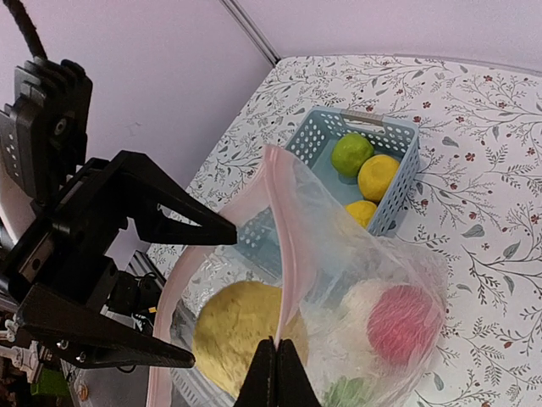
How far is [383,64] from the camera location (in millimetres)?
576

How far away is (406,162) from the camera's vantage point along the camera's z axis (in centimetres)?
35.4

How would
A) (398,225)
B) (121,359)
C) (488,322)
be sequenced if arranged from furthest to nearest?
(398,225) > (488,322) > (121,359)

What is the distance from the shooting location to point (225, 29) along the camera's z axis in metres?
0.739

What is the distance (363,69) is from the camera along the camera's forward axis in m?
0.601

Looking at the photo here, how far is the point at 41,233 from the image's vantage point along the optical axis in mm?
114

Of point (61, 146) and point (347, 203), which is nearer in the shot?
point (61, 146)

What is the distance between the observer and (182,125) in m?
0.747

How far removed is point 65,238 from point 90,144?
59.5 centimetres

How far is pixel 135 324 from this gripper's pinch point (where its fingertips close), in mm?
649

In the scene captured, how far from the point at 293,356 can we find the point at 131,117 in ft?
2.355

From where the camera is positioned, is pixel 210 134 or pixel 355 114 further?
pixel 210 134

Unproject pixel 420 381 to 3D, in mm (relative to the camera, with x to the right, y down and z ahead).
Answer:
(184, 224, 279)

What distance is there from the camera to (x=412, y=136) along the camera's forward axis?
14.88 inches

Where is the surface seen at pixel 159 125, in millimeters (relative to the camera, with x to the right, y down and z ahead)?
(-297, -200, 702)

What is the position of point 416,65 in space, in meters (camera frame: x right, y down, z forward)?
(0.307, -0.291, 0.519)

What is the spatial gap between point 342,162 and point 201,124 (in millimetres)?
487

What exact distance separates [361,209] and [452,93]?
1.017ft

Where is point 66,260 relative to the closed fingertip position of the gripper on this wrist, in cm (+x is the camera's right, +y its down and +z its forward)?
(-11.6, -2.0, 3.6)

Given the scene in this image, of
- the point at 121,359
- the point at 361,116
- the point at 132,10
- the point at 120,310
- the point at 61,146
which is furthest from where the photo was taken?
the point at 132,10

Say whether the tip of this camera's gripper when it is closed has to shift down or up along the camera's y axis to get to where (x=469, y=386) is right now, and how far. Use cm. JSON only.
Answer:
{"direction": "down", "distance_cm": 17.0}

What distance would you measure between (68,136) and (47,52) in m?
0.625

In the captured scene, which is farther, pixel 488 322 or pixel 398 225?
pixel 398 225

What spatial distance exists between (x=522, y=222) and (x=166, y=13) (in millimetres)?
868

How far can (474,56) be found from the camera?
0.440 meters

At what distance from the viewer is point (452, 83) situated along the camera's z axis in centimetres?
45.0

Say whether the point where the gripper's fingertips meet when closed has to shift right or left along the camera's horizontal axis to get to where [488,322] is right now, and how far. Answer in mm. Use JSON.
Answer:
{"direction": "right", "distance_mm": 266}
